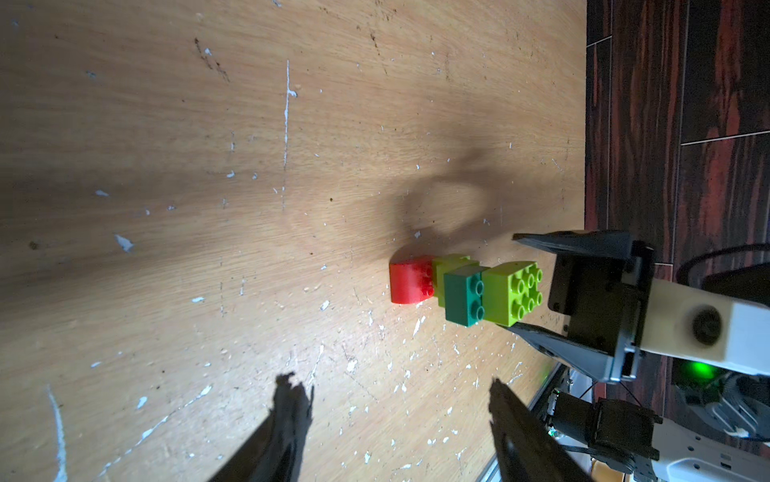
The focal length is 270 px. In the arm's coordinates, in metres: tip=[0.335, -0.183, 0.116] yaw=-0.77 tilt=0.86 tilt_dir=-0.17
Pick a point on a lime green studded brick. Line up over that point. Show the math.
Lime green studded brick: pixel (511, 295)
Where the gripper would land: (278, 326)
Error right in the picture ≈ 0.123 m
Error up in the picture ≈ 0.014 m
Picture right, in the arm's axes = (cos(yaw), sin(yaw)) = (cos(-0.77), sin(-0.77)) = (0.718, -0.696)
Picture up, in the arm's axes = (-sin(yaw), cos(yaw)) = (0.696, 0.718)
Move = error right × picture right + error up × picture up = 0.123 × (0.718, -0.696) + 0.014 × (0.696, 0.718) = (0.098, -0.076) m
New position = tip + move = (0.335, -0.183) + (0.098, -0.076) = (0.433, -0.259) m
Length of the move = √(0.098² + (-0.076)²) = 0.124 m
Already lined up (within 0.02 m)? 0.124 ≥ 0.02, so no
